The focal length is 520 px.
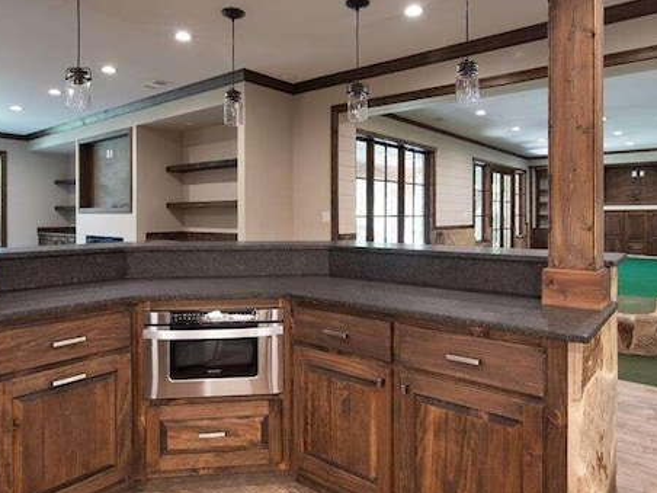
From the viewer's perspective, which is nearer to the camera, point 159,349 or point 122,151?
point 159,349

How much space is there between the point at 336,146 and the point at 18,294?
352 cm

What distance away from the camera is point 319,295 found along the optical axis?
2367 mm

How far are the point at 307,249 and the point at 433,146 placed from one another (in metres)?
5.41

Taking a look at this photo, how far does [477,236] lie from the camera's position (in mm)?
10070

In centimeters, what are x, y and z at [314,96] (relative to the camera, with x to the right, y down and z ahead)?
(-14, -157, 547)

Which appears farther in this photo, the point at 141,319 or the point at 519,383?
the point at 141,319

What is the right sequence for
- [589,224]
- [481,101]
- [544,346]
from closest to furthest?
[544,346] → [589,224] → [481,101]

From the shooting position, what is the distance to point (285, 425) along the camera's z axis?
2.49 m

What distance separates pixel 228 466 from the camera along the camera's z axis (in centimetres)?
247

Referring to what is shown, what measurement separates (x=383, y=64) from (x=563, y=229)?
126 inches

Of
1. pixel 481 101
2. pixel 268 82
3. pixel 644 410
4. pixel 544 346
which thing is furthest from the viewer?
pixel 481 101

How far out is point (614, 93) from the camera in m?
6.39

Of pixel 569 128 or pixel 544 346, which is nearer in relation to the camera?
pixel 544 346

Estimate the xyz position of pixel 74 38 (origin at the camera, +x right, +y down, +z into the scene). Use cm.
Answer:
(-208, -170, 434)

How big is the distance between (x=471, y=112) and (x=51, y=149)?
723 cm

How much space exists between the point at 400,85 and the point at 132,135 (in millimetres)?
3579

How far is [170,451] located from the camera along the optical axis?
2.44 m

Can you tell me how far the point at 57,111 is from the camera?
737 centimetres

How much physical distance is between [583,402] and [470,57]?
11.0 feet

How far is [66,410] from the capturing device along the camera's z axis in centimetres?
214

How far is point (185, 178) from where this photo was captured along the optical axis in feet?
22.6

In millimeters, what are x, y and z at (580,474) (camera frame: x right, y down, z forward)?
(819, 740, 1670)
